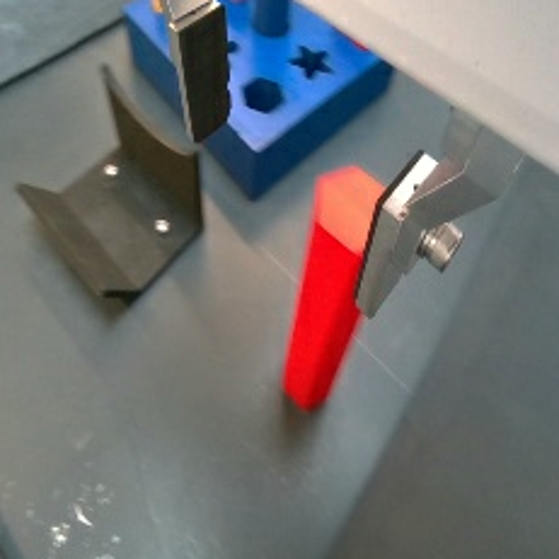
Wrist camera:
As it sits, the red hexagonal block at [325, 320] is 5.9 inches tall.
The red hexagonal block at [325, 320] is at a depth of 8.1 inches.
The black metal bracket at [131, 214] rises 2.3 inches from the table.
